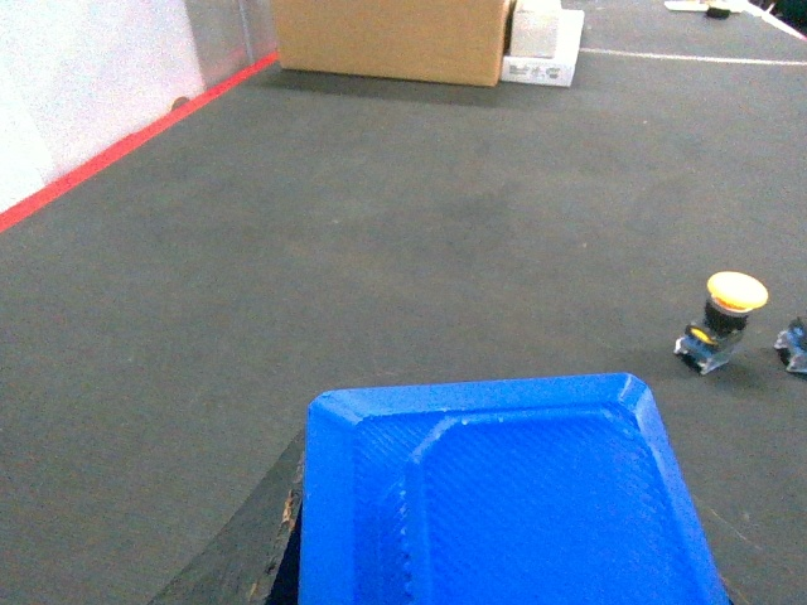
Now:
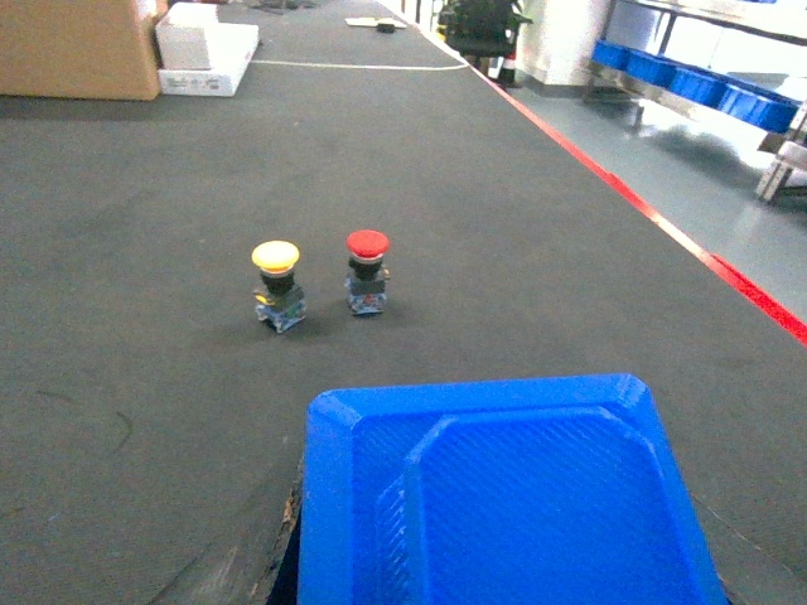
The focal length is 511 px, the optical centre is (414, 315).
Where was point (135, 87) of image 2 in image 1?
[481, 73]
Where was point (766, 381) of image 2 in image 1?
out of view
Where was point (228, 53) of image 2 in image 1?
[568, 41]
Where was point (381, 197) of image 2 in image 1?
[772, 221]
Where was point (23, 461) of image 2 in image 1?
hidden
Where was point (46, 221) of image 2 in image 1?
[431, 201]
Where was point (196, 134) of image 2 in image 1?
[543, 125]
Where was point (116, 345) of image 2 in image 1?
[529, 349]
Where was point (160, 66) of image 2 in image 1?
[506, 52]
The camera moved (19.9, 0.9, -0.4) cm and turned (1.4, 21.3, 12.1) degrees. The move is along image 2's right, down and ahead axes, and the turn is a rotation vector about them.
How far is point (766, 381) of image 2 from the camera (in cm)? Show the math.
Match in image 1: out of view, so can't triangulate
Depth ≈ 47.8 cm
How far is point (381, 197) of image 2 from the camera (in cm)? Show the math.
Match in image 1: (772, 221)
Lens distortion: small
Corrected for the turn = (772, 221) rotated by (-1.4, -21.3, -12.1) degrees = (518, 204)
Disparity in x = 518 - 381 = 137 px
Pixels from centre = 518 - 414 = 104 px
Depth = (focal length · move right - pixels from centre · move ahead) / disparity = (511 · 19.9 - 104 · (-0.4)) / 137 = (10168.9 - (-41.6)) / 137 = 10210.5 / 137 = 74.5 cm
